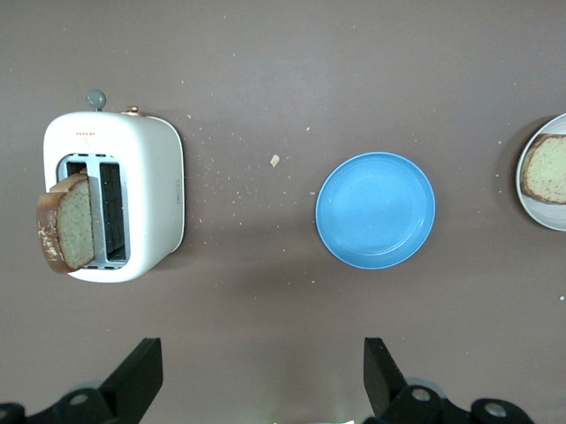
Side of the toaster at <128, 150> the gripper is on (as seen in the image): right
Decreasing the gripper's distance from the top bread slice at <64, 215> requires a lateral move to the left.
